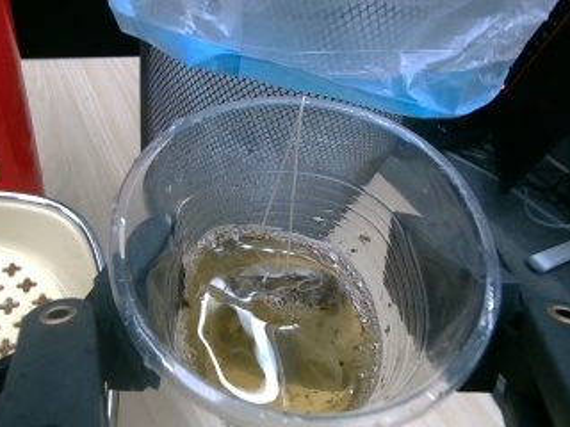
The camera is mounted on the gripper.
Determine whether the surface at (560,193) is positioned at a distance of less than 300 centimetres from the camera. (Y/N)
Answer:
Y
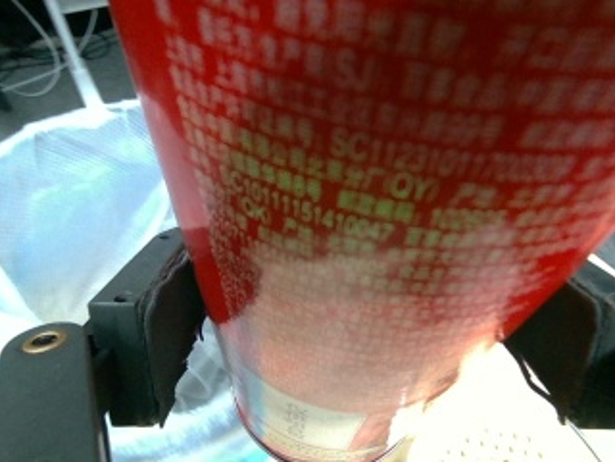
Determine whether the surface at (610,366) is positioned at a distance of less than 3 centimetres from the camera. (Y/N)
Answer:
N
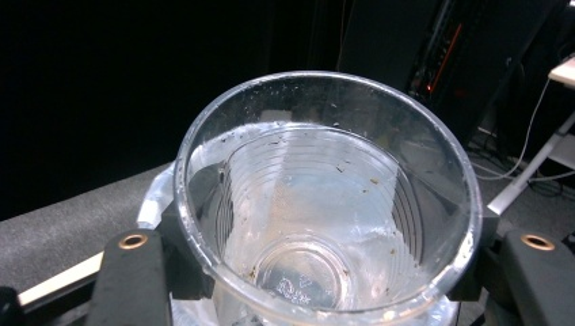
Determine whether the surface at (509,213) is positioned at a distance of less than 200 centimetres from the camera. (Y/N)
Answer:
Y
